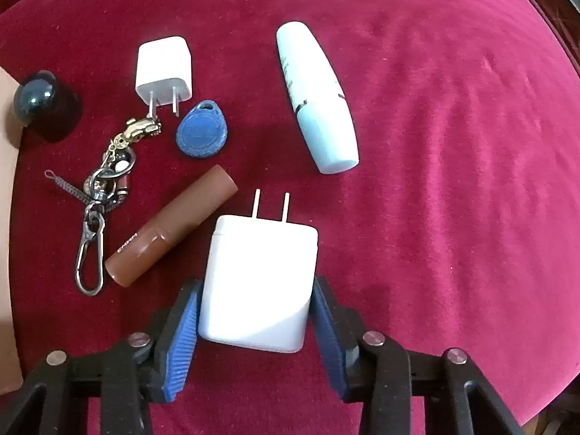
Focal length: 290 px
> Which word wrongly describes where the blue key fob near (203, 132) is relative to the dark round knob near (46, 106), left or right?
left
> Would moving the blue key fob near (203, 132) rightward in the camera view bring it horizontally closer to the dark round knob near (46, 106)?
no
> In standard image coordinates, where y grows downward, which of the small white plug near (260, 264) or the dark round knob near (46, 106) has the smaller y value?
the dark round knob
